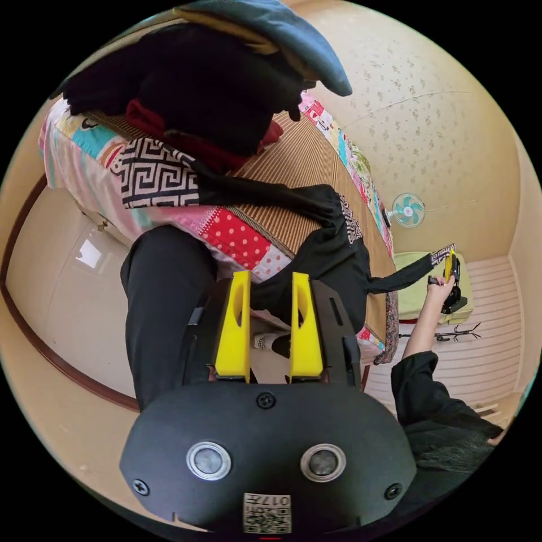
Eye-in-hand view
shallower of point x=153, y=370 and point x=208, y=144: point x=153, y=370
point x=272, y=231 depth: 30.1 centimetres
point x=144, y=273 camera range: 18.4 centimetres
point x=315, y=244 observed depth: 37.6 centimetres
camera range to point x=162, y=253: 20.4 centimetres
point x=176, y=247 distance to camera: 22.0 centimetres
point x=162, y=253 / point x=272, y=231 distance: 19.7 centimetres
